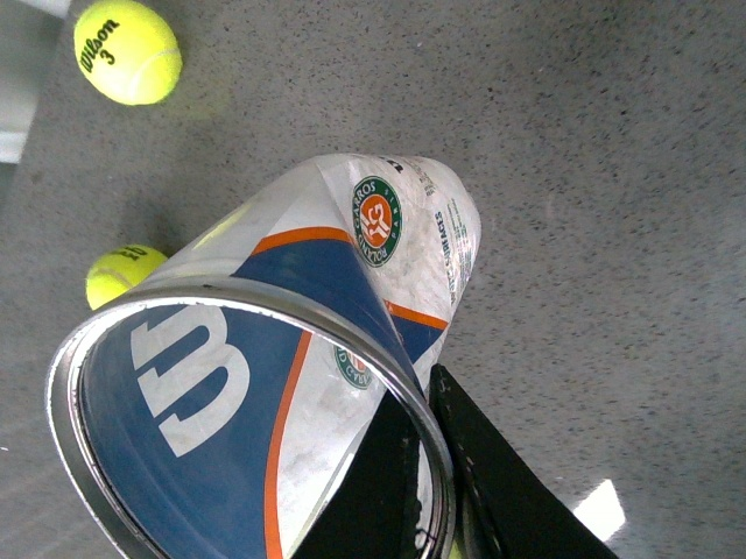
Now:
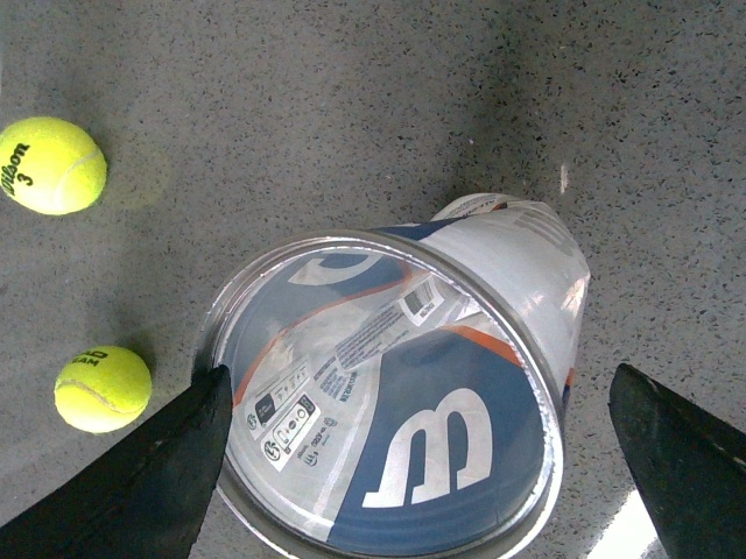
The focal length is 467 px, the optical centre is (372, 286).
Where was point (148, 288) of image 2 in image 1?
[196, 197]
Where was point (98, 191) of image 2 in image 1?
[169, 89]
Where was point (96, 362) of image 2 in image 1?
[136, 257]
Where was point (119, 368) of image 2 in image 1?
[152, 266]
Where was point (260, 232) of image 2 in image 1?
hidden
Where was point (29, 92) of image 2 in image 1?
out of view
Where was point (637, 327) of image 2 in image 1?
[678, 304]
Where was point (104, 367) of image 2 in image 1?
[142, 262]
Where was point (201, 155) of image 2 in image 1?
[282, 73]
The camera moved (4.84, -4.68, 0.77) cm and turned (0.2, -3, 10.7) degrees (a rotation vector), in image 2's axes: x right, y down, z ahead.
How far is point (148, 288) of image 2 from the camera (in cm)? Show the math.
Same point in image 1: (196, 197)
Lens distortion: small
Without the rotation = (196, 197) rotated by (-0.2, 3, -10.7) degrees = (210, 232)
Parallax in x = 210 - 148 = 62 px
Pixels from centre = 210 - 372 = -162 px
Depth = (focal length * move right - pixels from centre * move ahead) / parallax = (467 * 4.84 - (-162) * 0.77) / 62 = (2260.28 - (-124.74)) / 62 = 2385.02 / 62 = 38.5 cm
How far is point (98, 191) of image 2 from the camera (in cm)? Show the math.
Same point in image 1: (169, 89)
Lens distortion: small
Without the rotation = (169, 89) rotated by (-0.2, 3, -10.7) degrees = (166, 133)
Parallax in x = 166 - 98 = 68 px
Pixels from centre = 166 - 372 = -206 px
Depth = (focal length * move right - pixels from centre * move ahead) / parallax = (467 * 4.84 - (-206) * 0.77) / 68 = (2260.28 - (-158.62)) / 68 = 2418.9 / 68 = 35.6 cm
